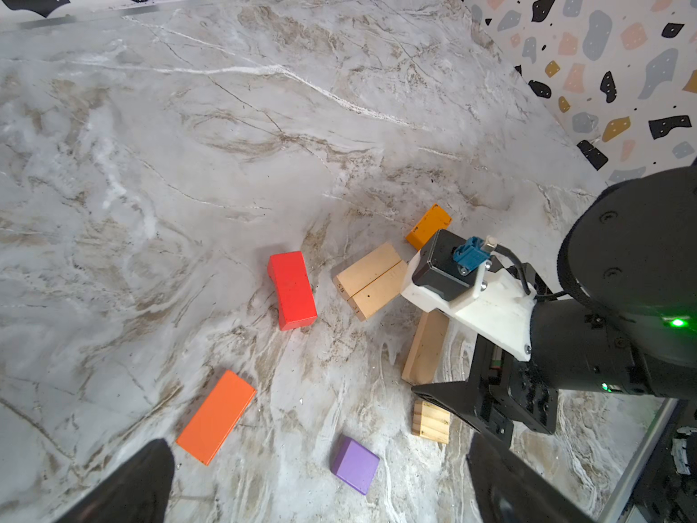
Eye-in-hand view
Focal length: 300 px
Input: If I draw an arrow from the orange block at (206, 431) to the gripper, does it point right or left?
Output: right
Input: Cutting away the image from the top down, is the purple cube at (356, 462) gone before the red block at (287, 270)?
Output: no
Input: Suppose the orange block at (206, 431) stays put and the gripper edges left from the camera's view. Does the gap between them shrink?
Output: yes
Input: Suppose the picture is drawn on a screen starting at its top row. Which shows up first, the red block at (287, 270) or the orange block at (206, 431)?
Output: the red block
